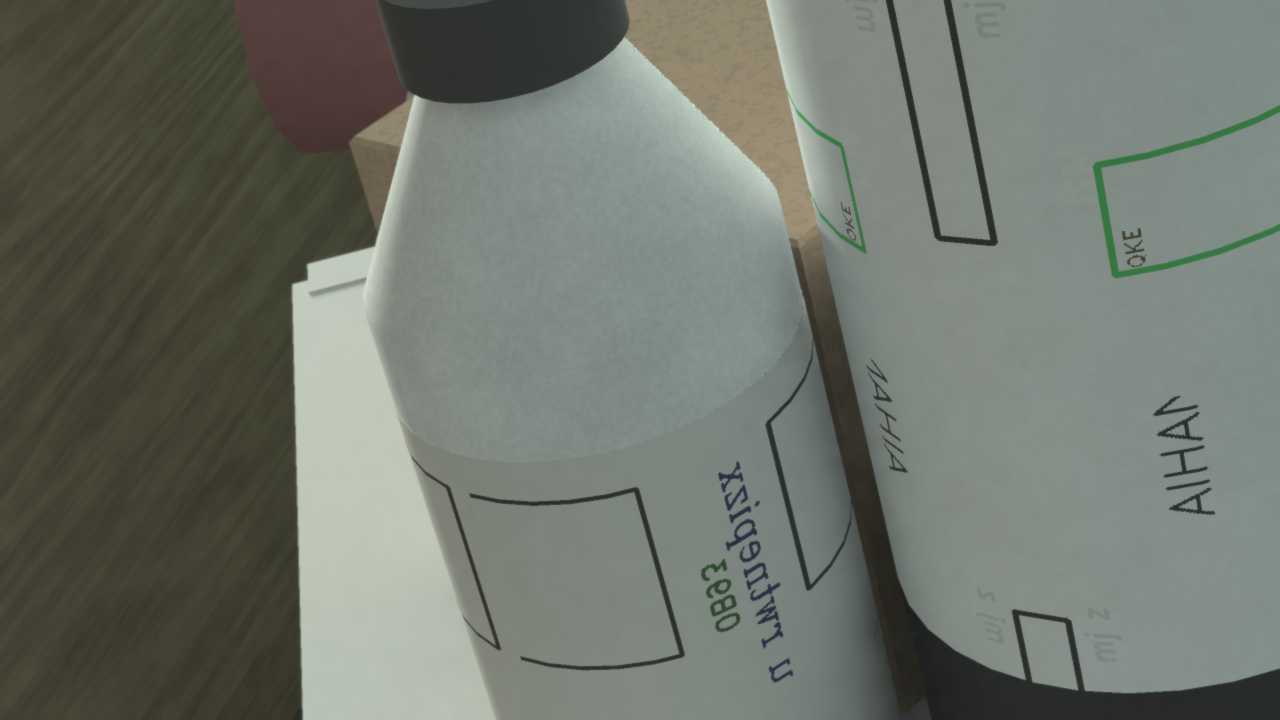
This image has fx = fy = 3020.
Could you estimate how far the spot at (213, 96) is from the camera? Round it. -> around 128 cm
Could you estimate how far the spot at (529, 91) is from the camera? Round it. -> around 37 cm
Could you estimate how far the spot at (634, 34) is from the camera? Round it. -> around 48 cm
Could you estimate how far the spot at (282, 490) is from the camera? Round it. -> around 133 cm
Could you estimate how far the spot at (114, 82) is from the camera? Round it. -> around 121 cm
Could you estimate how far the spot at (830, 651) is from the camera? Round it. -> around 41 cm
